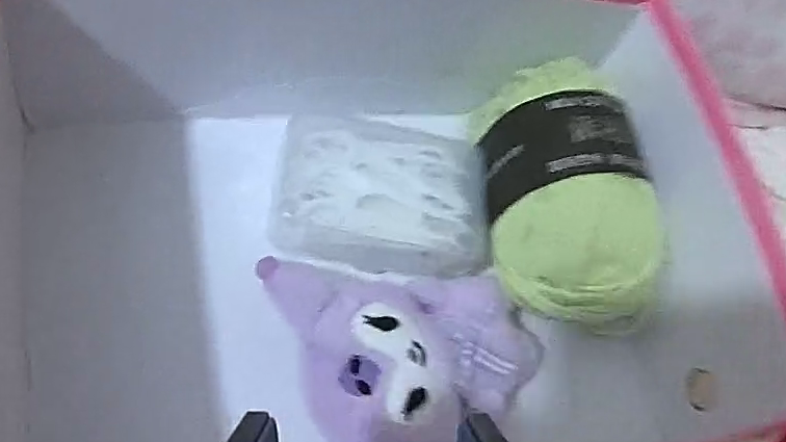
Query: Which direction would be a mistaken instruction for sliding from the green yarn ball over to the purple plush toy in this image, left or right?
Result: right
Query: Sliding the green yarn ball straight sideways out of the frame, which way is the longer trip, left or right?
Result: left
